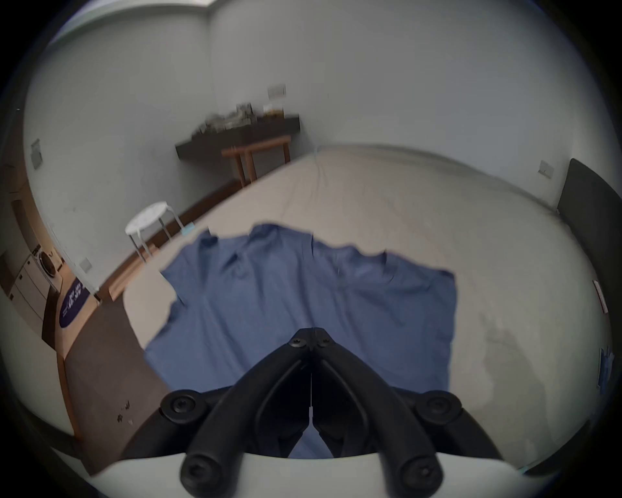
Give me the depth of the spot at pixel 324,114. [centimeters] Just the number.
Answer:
113.8
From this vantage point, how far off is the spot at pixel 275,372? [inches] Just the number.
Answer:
2.6
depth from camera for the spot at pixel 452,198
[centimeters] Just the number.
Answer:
52.9
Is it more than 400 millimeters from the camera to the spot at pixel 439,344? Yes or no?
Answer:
no
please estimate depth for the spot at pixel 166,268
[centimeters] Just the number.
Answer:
34.9
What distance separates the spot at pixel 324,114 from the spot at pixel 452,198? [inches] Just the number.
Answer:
43.5
